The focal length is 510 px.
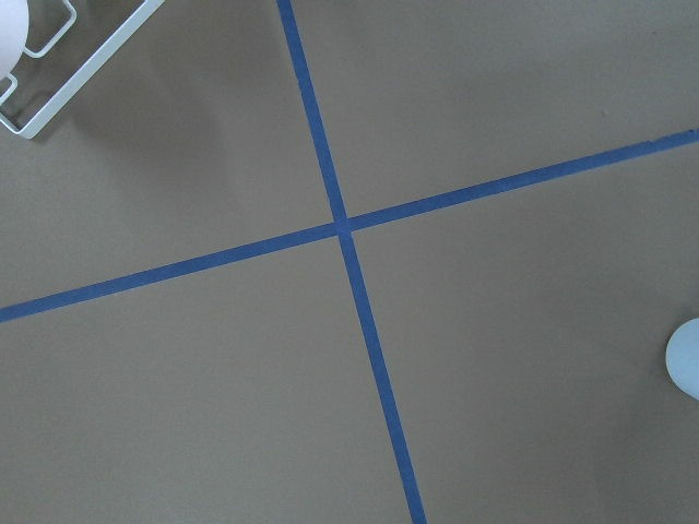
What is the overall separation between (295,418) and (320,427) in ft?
0.063

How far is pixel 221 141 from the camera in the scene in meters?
0.369

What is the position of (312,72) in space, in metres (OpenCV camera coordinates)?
(-0.027, -0.140, 0.370)

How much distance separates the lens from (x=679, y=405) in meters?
0.366

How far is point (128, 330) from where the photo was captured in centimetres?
36.6

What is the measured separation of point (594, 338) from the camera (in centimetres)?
36.6

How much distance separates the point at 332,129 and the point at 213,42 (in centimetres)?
10.8

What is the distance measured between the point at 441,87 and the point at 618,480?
0.312 meters

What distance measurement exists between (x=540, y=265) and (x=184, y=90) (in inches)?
11.34

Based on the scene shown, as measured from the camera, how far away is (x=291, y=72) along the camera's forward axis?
37.0 centimetres

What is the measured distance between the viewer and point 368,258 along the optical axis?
368 mm

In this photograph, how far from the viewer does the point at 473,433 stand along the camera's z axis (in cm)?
36.5

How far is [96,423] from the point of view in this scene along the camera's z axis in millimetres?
365

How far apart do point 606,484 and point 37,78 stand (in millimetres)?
507

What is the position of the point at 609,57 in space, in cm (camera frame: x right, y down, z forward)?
(19.0, -15.2, 37.0)

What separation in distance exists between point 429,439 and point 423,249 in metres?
0.137

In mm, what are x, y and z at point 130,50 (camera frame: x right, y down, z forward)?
(-160, -157, 370)

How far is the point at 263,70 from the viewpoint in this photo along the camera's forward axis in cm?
37.0
